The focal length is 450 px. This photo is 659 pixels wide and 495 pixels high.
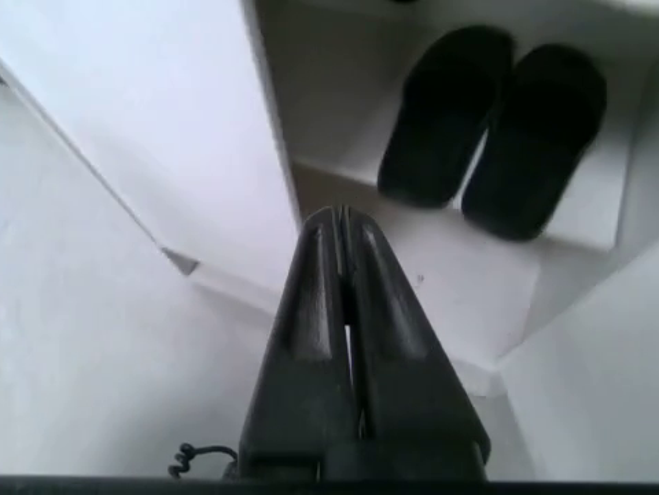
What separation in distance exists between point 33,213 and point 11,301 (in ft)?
0.682

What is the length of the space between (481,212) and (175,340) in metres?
0.608

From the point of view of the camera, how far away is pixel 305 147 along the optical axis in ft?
1.555

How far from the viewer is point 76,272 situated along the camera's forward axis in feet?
2.890

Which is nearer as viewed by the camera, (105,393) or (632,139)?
(632,139)

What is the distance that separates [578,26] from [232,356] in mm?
667

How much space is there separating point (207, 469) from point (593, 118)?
71.3 cm

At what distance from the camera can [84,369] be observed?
795 mm

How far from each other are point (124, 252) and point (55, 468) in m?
0.402

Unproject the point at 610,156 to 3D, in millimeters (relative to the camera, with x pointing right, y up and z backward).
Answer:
(251, 82, -411)

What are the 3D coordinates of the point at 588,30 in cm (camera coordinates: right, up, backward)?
(24.2, 20.4, -42.8)

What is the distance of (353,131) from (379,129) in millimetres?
27

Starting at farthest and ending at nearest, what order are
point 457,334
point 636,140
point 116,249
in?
point 116,249, point 457,334, point 636,140

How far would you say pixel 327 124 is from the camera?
1.579 ft

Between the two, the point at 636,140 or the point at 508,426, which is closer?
the point at 636,140

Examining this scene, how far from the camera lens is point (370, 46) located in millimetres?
509

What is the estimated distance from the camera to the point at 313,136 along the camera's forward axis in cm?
47.8

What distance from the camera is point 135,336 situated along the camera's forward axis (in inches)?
31.87

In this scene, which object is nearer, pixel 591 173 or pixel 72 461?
pixel 591 173

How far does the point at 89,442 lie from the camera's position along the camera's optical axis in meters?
0.745

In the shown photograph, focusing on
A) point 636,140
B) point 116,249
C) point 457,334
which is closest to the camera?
point 636,140

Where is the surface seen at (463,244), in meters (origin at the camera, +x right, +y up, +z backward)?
(0.196, 0.005, -0.671)

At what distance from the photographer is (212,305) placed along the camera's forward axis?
80.7 centimetres
